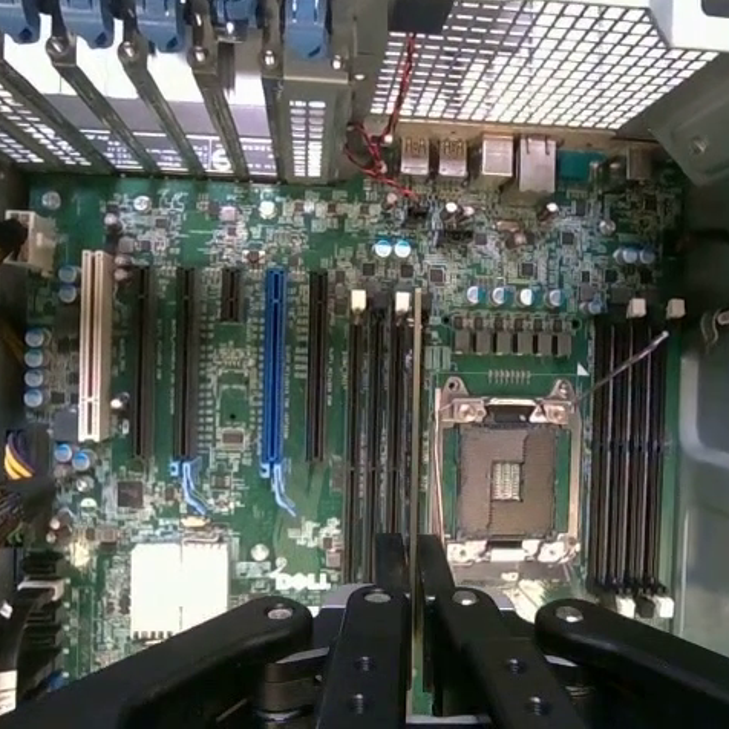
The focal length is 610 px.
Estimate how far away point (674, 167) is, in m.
0.306
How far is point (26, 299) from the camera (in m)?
0.278
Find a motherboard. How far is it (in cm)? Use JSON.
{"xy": [279, 375], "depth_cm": 28.1}
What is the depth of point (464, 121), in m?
0.259
